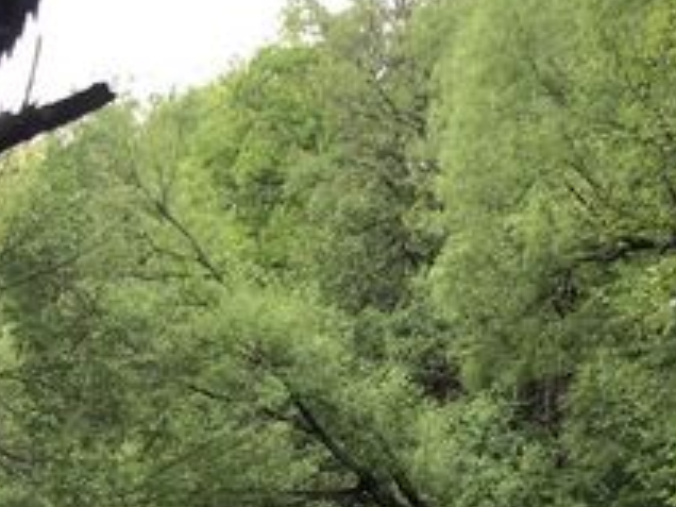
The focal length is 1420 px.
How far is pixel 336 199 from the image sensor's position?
120ft

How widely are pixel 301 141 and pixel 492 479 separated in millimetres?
22293

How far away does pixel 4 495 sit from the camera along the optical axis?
2198cm

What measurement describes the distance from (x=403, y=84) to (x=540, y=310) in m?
14.6

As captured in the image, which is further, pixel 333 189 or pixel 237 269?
pixel 333 189

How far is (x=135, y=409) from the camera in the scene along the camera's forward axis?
18.5 meters

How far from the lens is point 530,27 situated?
88.9 ft

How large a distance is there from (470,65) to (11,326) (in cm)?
1352

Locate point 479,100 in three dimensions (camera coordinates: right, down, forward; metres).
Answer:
(2.70, -2.90, 27.64)

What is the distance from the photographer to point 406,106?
37299mm

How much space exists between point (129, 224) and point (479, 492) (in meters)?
7.35

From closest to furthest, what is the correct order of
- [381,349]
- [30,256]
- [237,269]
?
[30,256] → [237,269] → [381,349]

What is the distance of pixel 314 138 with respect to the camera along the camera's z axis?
144ft

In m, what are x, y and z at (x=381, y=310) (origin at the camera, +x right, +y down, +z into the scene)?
(1.05, 1.44, 35.23)

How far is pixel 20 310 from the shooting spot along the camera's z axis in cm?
1767

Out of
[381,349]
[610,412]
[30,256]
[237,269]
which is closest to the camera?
[30,256]

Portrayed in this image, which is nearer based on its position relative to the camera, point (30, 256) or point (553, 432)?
point (30, 256)

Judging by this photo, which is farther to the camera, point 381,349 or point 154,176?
point 381,349

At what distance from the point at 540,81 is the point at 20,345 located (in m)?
12.6

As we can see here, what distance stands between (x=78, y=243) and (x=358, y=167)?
19252mm

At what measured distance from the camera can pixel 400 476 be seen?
2073 centimetres

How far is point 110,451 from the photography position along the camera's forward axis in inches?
743

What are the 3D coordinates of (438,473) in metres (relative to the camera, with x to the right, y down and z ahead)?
(1.51, 3.33, 21.32)
